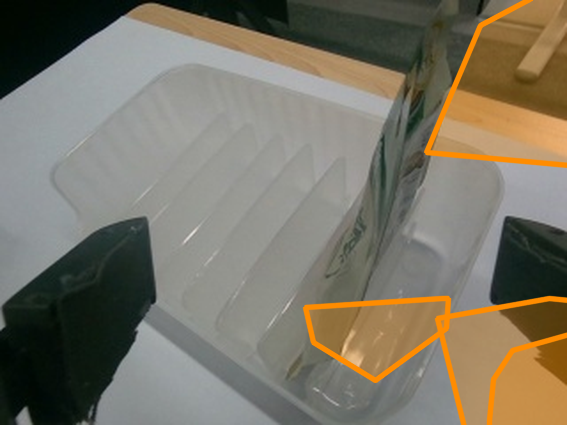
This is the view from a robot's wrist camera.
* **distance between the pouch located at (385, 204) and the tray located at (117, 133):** 0.200 m
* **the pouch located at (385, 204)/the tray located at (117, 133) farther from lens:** the tray
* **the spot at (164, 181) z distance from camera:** 0.253 m
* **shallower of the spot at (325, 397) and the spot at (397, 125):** the spot at (397, 125)
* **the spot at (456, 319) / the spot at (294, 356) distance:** 0.107 m
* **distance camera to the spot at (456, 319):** 0.233 m
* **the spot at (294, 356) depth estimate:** 0.195 m
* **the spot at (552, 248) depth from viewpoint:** 0.075 m
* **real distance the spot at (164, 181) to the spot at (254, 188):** 0.059 m
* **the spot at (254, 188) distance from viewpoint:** 0.253 m
